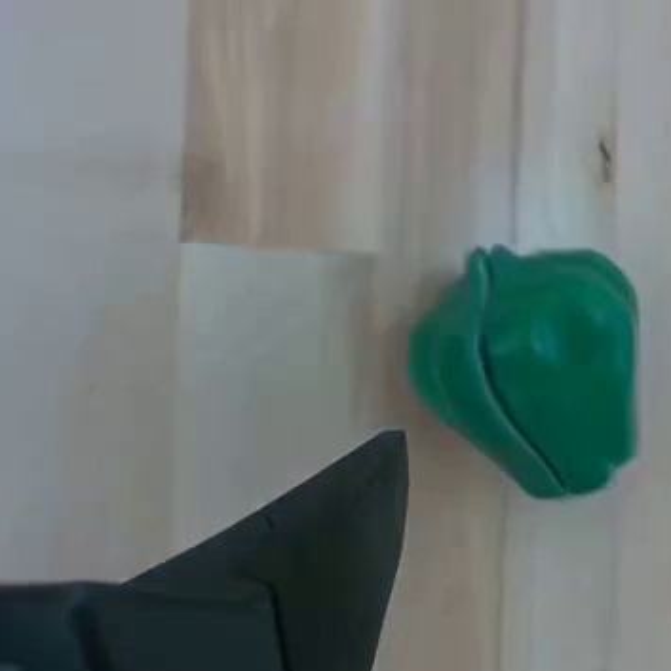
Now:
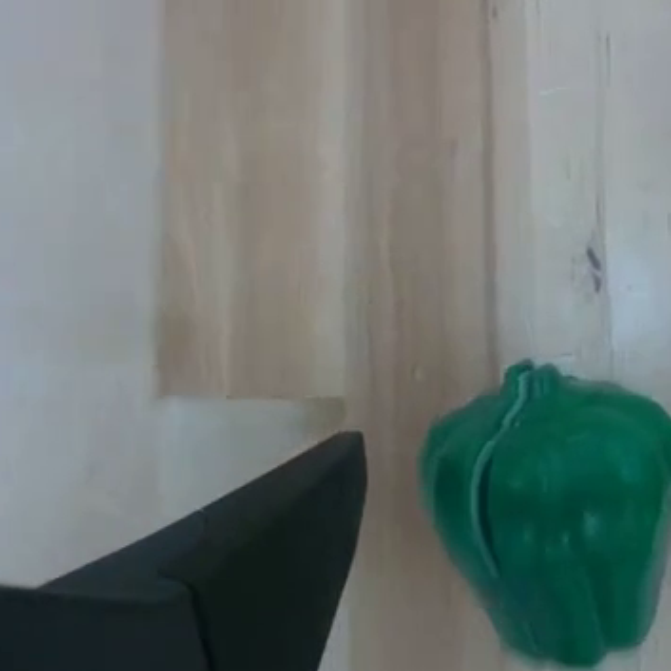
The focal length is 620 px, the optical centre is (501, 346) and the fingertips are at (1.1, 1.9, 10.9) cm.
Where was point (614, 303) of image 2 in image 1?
[620, 191]
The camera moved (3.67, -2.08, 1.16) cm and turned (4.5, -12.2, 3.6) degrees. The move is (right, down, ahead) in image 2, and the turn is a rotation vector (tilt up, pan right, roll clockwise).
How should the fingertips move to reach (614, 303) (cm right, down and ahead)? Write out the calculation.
In image 1: (620, 191)
Lens distortion: small
Without the rotation = (620, 191) rotated by (-4.5, 12.2, -3.6) degrees = (752, 222)
Parallax in x = 752 - 614 = 138 px
Pixels from centre = 752 - 501 = 251 px
Depth = (focal length * move right - pixels from centre * move ahead) / parallax = (620 * 3.67 - 251 * 1.16) / 138 = (2275.4 - 291.16) / 138 = 1984.24 / 138 = 14.4 cm
Right of the camera = (x - centre x) * depth / focal length = (614 - 501) * 14.4 / 620 = 2.6 cm
Down from the camera = (y - centre y) * depth / focal length = (303 - 346) * 14.4 / 620 = -1.0 cm
Offset = (right, down, depth) - fingertips = (2.6, -1.0, 14.4) - (1.1, 1.9, 10.9) = (1.5, -2.9, 3.5) cm
Between the fingers? no
